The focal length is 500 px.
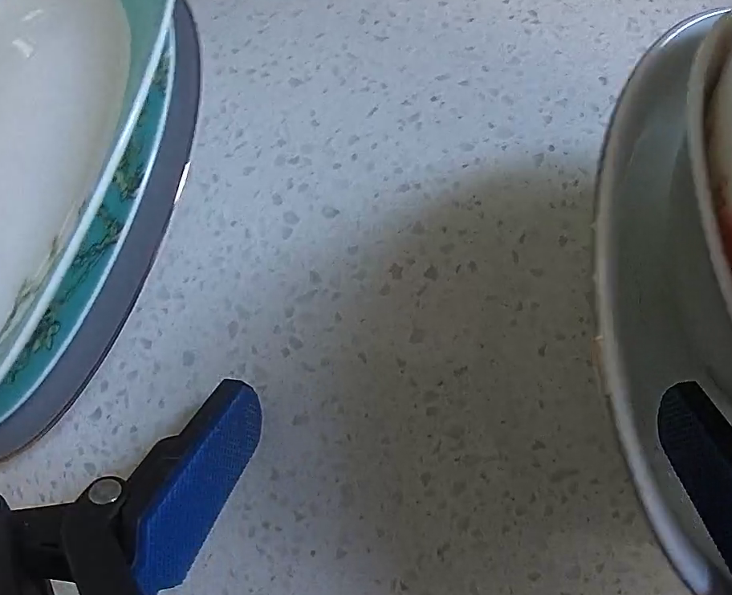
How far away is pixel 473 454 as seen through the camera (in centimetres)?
13.2

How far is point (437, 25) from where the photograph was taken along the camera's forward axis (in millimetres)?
161

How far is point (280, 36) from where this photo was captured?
16.4 cm

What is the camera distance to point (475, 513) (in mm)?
129

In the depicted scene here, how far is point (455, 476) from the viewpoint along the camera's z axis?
0.131m

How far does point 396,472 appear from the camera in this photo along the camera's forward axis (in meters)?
0.132

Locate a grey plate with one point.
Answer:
(129,254)

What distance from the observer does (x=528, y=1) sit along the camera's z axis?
163 millimetres

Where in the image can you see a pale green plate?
[644,230]

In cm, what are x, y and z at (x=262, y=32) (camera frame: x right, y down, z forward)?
(-4.2, -9.6, 16.4)

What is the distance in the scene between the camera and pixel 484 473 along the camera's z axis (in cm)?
13.1
